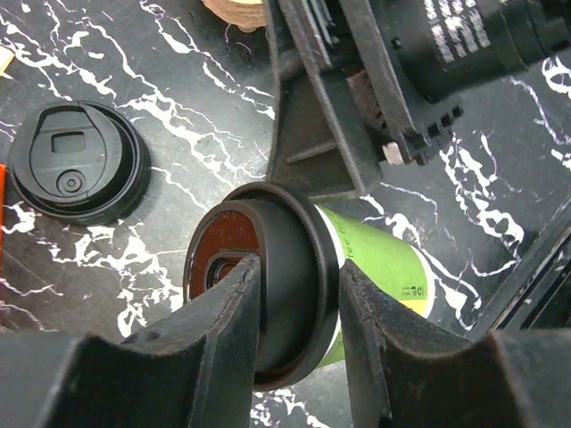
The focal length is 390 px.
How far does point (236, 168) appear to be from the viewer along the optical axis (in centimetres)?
31.4

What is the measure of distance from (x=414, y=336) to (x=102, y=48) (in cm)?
34.3

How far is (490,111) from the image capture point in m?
0.338

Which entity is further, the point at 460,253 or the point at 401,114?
the point at 460,253

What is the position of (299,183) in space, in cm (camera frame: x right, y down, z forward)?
(0.7, -1.5, 19.3)

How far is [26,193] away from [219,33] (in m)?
0.195

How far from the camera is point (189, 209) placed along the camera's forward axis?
0.306 m

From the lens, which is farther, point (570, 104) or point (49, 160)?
point (570, 104)

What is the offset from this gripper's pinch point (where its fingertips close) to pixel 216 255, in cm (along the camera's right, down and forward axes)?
(-3.5, -0.2, 1.6)

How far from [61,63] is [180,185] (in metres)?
0.139

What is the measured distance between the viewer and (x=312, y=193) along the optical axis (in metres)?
0.188

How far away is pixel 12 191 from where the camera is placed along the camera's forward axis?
299 mm

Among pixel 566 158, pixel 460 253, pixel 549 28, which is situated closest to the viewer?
pixel 549 28

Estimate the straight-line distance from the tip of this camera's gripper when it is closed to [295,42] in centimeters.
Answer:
8.6

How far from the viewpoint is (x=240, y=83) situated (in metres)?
0.325

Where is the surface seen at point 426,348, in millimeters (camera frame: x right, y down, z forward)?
(14, 14, 38)

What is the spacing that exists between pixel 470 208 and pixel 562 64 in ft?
0.574

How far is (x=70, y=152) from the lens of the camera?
27.1cm

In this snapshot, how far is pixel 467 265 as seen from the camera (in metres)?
0.315

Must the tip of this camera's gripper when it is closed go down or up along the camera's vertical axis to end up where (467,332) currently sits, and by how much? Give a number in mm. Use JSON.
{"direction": "down", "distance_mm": 78}

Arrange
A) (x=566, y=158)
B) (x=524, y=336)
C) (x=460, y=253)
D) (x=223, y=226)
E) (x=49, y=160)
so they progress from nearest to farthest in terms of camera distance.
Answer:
(x=524, y=336), (x=223, y=226), (x=49, y=160), (x=460, y=253), (x=566, y=158)

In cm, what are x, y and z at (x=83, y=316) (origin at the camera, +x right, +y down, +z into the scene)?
(-14.8, 7.6, 28.9)

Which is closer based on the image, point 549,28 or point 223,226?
point 549,28

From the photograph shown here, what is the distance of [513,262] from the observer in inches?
12.53

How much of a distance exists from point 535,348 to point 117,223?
1.011 feet

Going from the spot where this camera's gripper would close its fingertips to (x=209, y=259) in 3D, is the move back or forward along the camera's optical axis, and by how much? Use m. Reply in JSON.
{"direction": "forward", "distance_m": 0.021}

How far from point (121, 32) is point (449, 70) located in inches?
11.18
